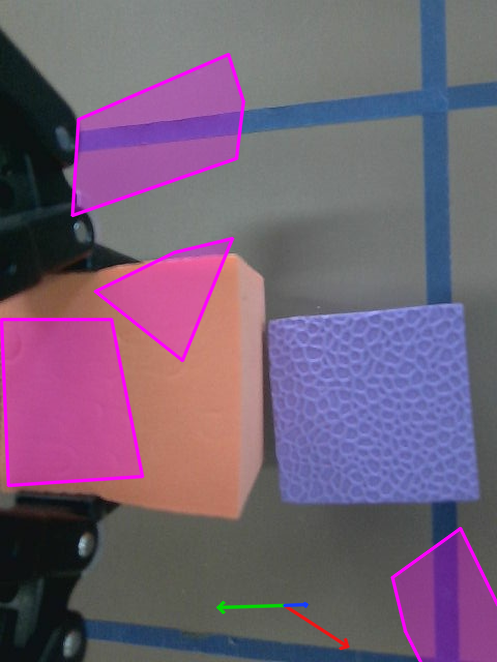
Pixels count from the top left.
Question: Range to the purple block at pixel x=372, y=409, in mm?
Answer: 145 mm

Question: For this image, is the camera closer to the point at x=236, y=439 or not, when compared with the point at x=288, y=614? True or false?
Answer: True

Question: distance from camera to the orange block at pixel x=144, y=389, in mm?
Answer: 119 mm

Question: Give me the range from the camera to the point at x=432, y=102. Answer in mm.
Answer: 197 mm

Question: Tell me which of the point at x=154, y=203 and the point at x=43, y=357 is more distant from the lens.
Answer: The point at x=154, y=203

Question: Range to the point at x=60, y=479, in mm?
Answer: 99 mm

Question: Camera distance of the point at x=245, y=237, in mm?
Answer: 216 mm

